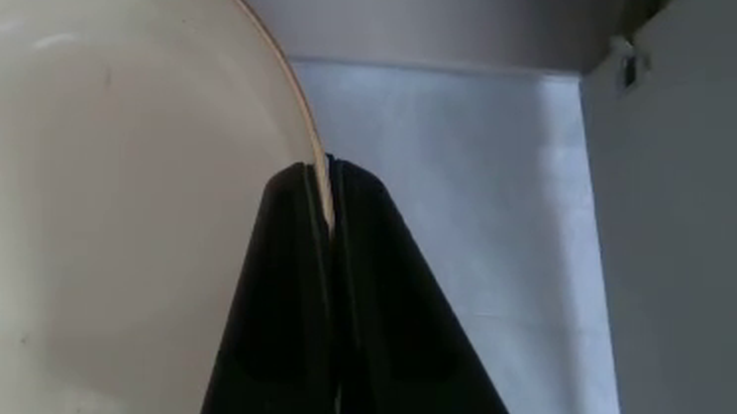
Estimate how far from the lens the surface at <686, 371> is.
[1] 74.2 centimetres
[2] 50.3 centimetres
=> [2]
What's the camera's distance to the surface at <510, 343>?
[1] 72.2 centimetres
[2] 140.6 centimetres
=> [1]
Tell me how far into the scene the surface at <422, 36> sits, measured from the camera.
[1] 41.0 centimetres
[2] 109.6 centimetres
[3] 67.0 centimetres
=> [3]
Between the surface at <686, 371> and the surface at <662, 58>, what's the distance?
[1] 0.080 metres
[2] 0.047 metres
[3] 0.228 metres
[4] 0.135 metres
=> [3]
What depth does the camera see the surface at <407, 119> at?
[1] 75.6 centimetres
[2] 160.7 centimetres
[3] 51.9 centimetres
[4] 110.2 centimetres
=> [1]
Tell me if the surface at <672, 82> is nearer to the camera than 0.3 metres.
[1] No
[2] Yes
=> [1]
